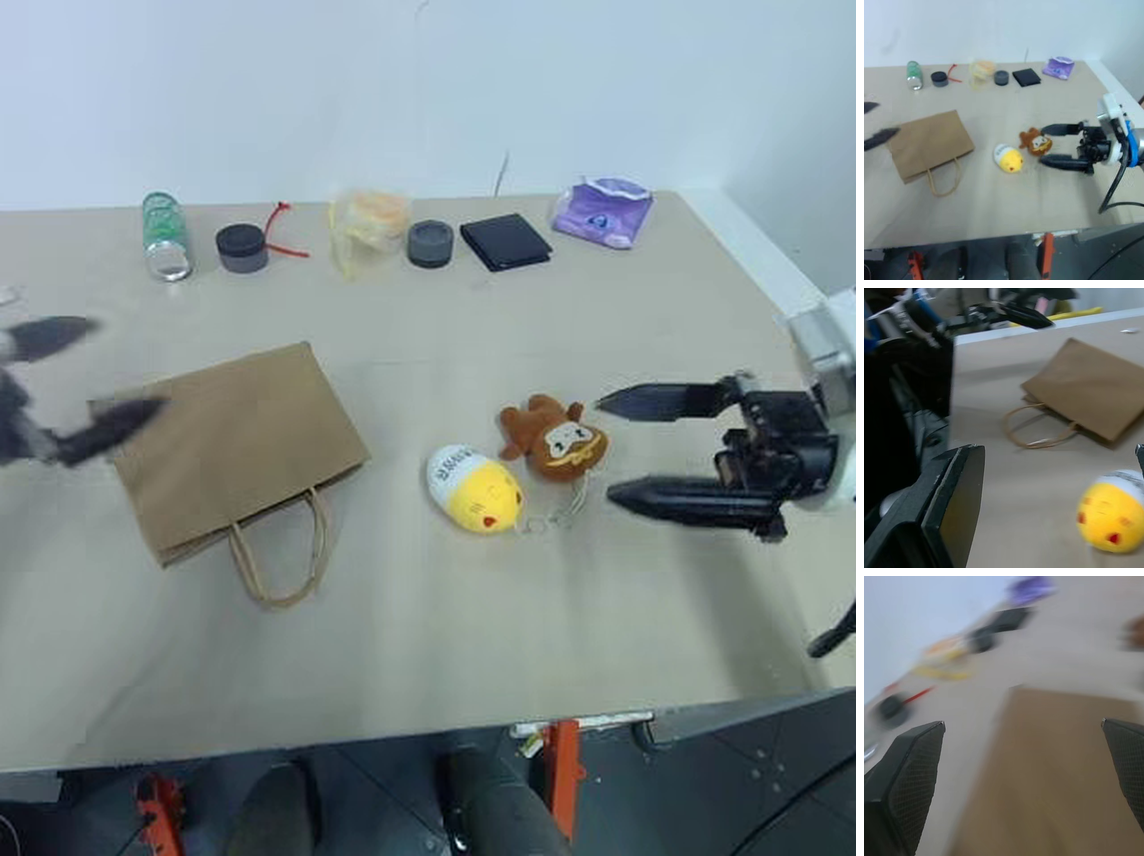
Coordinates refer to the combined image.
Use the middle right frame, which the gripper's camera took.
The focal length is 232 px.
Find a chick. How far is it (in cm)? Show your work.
Pixel: (1115, 512)
Edge pixels: (1102, 475), (1125, 552)
Apparent span = √((1125 - 1102)² + (552 - 475)²) = 80 px
Actual span ≈ 6.7 cm
Distance from the camera = focal length × actual span / apparent span = 232 × 6.7 / 80 = 19.4 cm
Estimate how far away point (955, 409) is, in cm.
45.1
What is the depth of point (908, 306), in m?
0.335
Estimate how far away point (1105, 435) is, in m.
0.304
